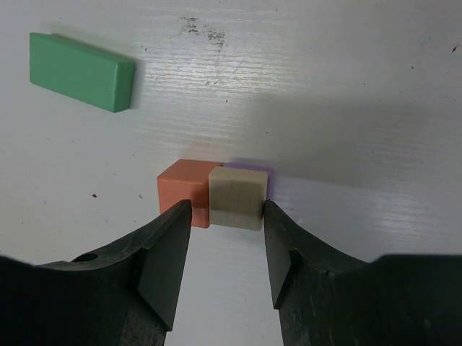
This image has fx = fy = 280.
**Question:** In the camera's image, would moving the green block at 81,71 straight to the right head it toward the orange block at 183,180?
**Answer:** Yes

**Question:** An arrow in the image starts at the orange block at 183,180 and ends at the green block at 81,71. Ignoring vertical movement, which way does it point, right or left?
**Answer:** Left

